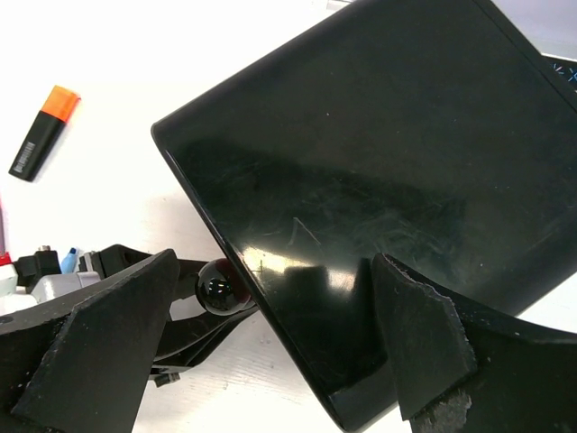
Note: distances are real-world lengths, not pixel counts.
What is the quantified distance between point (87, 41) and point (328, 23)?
33.8 cm

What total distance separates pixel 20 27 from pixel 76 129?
148 mm

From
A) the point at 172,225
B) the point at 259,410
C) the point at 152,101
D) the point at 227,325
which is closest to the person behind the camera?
the point at 227,325

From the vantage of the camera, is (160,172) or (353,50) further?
(160,172)

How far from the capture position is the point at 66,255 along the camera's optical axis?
0.351 metres

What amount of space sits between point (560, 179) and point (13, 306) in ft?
0.832

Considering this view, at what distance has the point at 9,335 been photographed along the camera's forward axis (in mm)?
62

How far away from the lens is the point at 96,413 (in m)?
0.088

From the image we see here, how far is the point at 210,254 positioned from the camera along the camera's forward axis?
34.9cm

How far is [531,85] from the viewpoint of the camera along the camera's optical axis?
0.571ft

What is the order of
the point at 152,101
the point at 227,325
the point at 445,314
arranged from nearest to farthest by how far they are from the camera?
the point at 445,314 < the point at 227,325 < the point at 152,101

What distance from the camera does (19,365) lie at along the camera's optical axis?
0.063 metres

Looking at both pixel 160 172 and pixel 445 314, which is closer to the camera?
pixel 445 314

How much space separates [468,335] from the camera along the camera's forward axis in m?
0.073

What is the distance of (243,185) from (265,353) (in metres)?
0.214

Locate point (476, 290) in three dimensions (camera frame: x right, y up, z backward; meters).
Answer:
(0.085, -0.031, -0.158)

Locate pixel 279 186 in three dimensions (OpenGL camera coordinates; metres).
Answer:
(-0.004, 0.017, -0.169)

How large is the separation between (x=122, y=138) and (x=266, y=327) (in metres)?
0.248

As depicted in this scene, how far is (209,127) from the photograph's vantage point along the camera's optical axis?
177 mm

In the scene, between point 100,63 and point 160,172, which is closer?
point 160,172

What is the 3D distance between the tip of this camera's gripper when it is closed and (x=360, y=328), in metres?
0.049

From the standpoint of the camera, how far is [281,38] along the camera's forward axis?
1.286 feet

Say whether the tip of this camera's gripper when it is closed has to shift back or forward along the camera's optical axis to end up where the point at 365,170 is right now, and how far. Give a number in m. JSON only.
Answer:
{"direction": "forward", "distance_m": 0.020}

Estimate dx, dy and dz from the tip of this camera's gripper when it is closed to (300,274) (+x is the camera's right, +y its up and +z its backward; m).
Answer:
(0.012, -0.008, -0.012)

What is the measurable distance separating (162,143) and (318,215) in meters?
0.088

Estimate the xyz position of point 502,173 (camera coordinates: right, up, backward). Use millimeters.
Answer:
(102, 23, -167)

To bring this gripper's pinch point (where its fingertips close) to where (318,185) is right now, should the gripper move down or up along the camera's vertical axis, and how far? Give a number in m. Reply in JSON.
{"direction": "up", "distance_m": 0.034}
